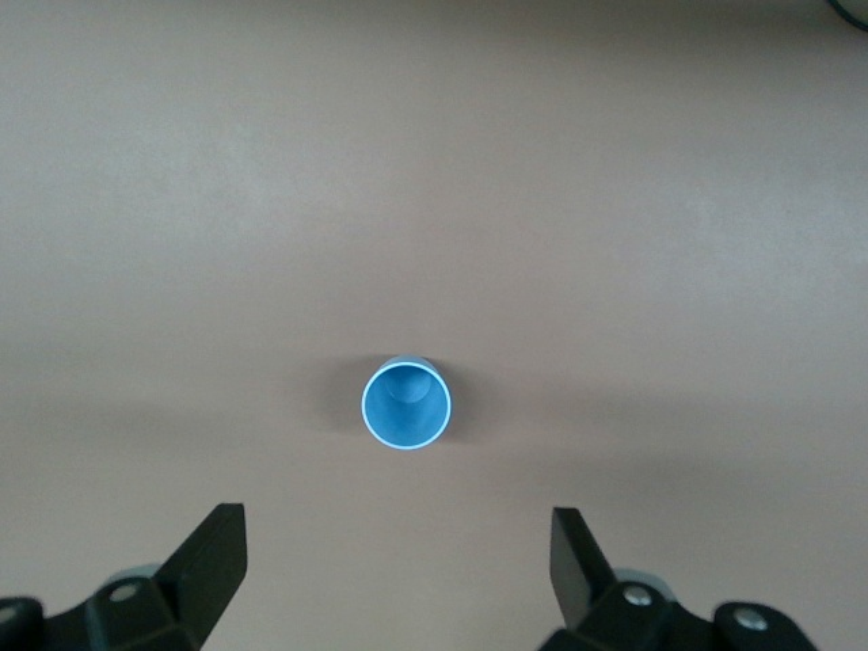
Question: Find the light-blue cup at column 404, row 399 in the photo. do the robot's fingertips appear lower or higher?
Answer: Lower.

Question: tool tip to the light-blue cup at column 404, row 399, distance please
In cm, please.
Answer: 40.1 cm.

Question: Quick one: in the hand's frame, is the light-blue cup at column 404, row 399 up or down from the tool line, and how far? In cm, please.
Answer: Down 6.3 cm.

